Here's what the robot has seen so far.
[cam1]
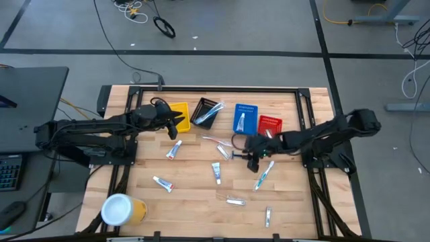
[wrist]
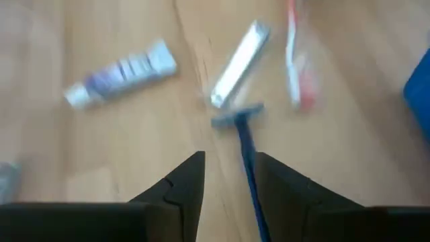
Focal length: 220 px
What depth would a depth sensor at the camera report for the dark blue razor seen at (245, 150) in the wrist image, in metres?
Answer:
roughly 0.158 meters
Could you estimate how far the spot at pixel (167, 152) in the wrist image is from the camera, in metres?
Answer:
roughly 0.174 meters
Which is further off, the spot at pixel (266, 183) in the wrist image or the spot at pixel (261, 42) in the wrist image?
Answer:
the spot at pixel (261, 42) in the wrist image
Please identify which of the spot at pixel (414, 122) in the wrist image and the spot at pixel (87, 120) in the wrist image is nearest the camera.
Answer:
the spot at pixel (414, 122) in the wrist image
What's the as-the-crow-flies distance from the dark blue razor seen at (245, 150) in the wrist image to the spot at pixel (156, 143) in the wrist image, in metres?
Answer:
roughly 0.073 meters
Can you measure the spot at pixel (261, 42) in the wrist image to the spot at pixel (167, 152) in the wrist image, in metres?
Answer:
roughly 0.122 meters
